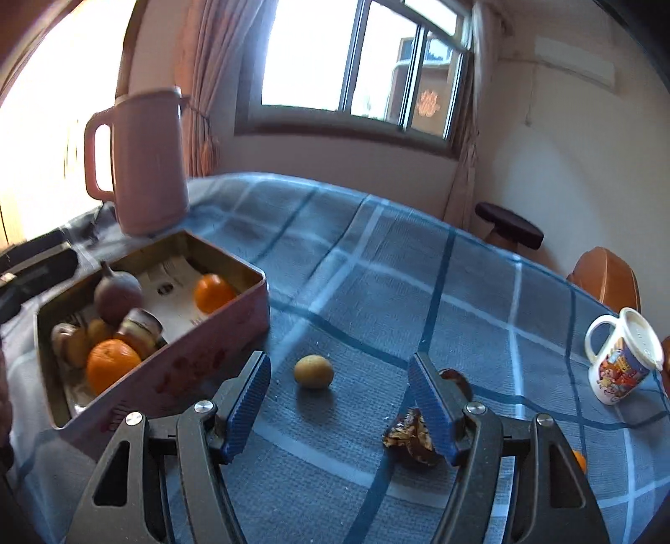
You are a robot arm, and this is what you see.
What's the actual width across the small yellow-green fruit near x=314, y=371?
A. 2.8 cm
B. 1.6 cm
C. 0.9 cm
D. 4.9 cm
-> A
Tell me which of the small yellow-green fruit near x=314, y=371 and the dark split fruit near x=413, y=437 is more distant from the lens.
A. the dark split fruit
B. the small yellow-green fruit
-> B
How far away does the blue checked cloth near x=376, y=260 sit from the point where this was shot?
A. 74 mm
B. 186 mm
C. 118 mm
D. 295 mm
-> D
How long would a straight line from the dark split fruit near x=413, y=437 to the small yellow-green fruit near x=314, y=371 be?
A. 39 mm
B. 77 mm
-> B
